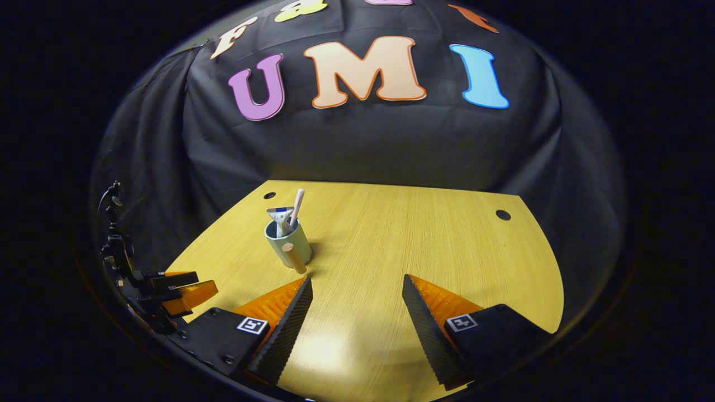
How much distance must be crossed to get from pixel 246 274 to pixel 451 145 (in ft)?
2.41

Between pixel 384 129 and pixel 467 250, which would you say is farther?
pixel 384 129

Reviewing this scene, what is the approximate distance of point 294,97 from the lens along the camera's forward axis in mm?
466

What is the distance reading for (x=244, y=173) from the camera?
727mm

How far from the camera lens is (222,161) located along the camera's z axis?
0.71 meters

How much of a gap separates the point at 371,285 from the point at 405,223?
0.25m

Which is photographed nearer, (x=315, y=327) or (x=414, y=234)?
(x=315, y=327)

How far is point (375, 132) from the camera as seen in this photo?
0.51 metres

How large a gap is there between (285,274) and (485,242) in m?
0.56

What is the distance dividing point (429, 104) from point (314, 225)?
54.3 centimetres

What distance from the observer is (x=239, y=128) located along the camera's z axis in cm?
57.4

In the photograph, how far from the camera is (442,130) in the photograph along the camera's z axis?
447 mm

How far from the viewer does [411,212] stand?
568 millimetres

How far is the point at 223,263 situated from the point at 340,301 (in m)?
0.38

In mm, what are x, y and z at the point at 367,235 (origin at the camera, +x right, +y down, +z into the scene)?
(26, 95, 500)

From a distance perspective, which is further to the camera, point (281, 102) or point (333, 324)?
point (281, 102)

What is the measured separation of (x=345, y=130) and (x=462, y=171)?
1.376 ft

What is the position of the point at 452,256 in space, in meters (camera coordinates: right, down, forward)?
(0.241, 0.148, 0.397)

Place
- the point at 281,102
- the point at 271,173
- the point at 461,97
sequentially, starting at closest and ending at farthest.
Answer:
1. the point at 461,97
2. the point at 281,102
3. the point at 271,173

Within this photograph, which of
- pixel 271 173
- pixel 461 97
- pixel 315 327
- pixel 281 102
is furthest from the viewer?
pixel 271 173

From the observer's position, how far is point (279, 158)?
0.66 meters

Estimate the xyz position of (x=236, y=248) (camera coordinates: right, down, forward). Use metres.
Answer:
(-0.389, 0.155, 0.458)

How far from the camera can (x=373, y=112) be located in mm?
463
